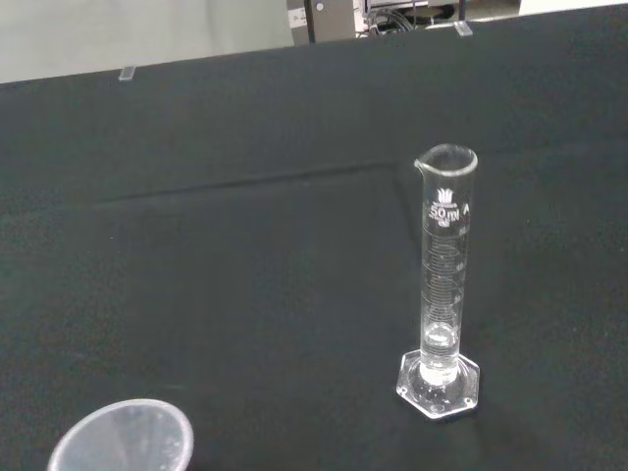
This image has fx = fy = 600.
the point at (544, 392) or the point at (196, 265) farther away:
point at (196, 265)
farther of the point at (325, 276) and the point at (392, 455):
point at (325, 276)
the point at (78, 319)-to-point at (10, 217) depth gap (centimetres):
12
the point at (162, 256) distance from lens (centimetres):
57
